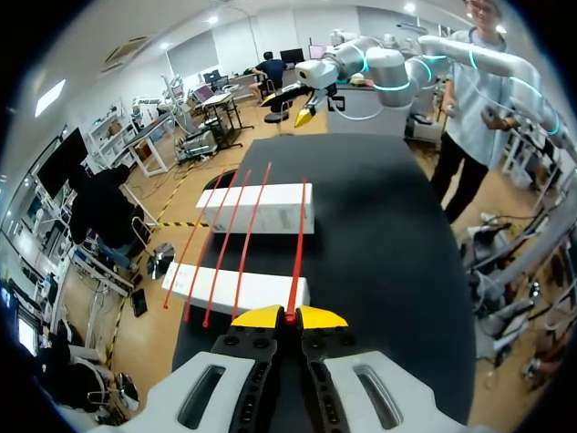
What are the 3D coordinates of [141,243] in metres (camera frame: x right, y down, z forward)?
(-1.088, 0.189, 1.117)

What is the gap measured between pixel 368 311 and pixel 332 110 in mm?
1713

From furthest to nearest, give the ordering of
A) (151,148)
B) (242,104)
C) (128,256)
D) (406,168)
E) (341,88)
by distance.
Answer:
(242,104)
(151,148)
(341,88)
(128,256)
(406,168)

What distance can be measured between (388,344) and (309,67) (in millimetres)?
609

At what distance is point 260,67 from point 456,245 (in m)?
3.942

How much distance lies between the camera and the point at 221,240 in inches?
19.66

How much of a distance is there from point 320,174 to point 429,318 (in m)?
0.514

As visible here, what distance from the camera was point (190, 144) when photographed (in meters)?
2.327

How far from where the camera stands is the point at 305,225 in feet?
1.461

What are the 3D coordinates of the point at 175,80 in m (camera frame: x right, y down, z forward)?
(-1.884, -2.275, 2.194)

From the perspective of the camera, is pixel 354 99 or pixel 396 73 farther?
pixel 354 99

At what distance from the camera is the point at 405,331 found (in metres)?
0.277

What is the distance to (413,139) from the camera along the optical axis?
2069 mm

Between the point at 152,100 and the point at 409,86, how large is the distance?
2.780 m

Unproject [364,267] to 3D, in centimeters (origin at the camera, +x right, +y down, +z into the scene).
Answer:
(16.4, 11.0, 38.7)

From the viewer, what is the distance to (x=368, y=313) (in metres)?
0.322

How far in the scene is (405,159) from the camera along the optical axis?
60.7 cm

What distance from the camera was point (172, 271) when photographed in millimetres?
326

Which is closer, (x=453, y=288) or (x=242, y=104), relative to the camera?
(x=453, y=288)

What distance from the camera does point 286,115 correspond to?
203.0 cm

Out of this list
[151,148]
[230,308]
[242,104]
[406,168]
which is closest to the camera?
[230,308]

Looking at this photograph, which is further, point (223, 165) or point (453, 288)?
point (223, 165)

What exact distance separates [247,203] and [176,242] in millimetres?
1537
